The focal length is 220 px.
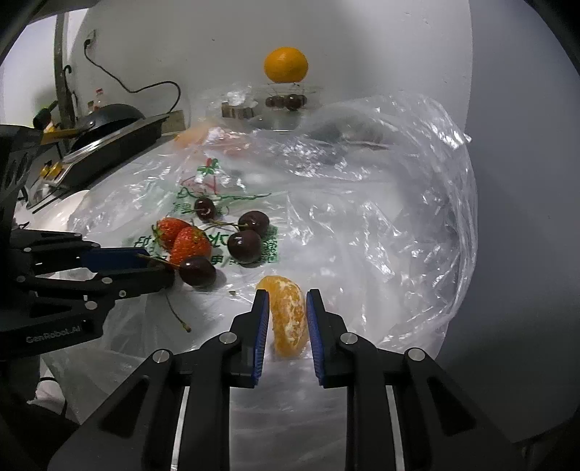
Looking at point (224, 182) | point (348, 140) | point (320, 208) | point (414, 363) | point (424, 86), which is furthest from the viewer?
point (424, 86)

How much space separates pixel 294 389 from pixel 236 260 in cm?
10.9

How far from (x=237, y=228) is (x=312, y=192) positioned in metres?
0.082

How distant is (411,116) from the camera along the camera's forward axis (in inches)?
3.65

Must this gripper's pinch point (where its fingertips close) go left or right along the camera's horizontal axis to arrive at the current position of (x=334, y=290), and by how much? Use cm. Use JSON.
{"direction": "right", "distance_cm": 3.0}

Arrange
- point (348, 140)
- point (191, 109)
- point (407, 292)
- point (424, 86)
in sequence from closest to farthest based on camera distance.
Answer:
point (407, 292) < point (348, 140) < point (424, 86) < point (191, 109)

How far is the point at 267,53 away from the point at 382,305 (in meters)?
0.641

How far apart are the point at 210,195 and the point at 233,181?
0.030 metres

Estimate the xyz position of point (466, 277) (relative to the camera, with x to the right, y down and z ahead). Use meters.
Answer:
(0.079, 0.018, 0.074)

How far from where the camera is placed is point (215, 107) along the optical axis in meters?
0.470

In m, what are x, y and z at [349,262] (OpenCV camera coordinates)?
(0.043, 0.018, 0.149)

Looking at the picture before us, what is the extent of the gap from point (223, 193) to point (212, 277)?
0.308 feet

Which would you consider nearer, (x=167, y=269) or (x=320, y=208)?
(x=167, y=269)

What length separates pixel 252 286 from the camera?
6.53 inches

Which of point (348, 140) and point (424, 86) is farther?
point (424, 86)

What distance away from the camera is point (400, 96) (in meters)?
0.099

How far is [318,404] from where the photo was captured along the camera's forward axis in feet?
0.309

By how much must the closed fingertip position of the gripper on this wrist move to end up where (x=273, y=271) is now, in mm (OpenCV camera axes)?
(-12, -9, 48)

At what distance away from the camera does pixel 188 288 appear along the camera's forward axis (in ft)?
0.535

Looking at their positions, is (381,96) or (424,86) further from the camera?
(424,86)

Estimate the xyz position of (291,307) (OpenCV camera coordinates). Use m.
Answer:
(0.003, 0.038, 0.116)

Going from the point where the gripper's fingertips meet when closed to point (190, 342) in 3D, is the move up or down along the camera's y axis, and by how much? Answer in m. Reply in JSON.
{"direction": "down", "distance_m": 0.035}

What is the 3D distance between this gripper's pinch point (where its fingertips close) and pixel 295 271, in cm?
4.3

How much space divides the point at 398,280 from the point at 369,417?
81 mm

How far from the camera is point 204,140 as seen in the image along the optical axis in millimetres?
224

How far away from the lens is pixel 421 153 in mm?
98

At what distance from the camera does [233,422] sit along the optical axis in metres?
0.088
